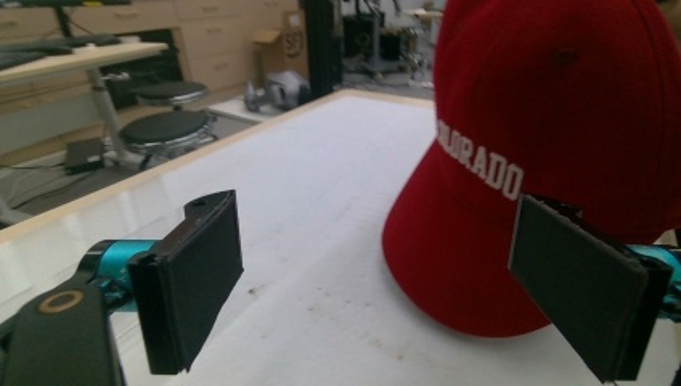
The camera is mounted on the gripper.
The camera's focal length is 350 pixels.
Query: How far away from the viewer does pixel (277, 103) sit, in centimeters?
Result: About 245.2 cm.
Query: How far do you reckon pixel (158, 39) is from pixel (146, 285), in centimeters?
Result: About 266.1 cm.
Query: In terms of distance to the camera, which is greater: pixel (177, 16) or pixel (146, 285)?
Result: Pixel (177, 16).
